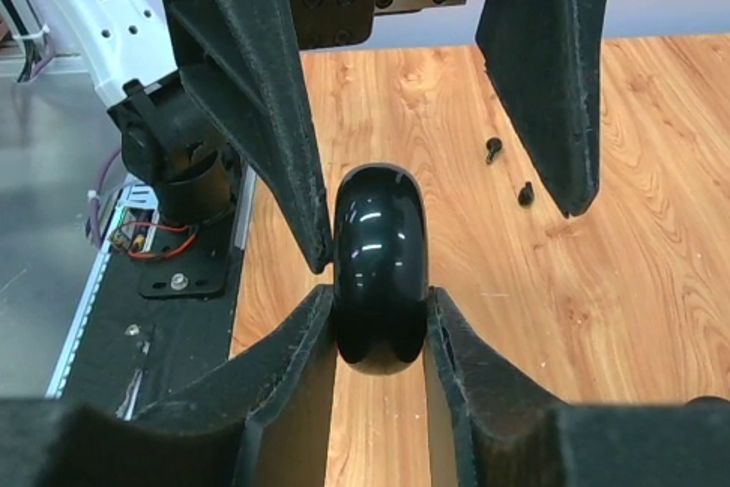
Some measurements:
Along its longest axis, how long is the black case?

I make the black case about 4.0 cm.

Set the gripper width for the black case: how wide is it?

Around 2.0 cm across.

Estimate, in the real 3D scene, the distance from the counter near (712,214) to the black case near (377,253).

50.9 cm

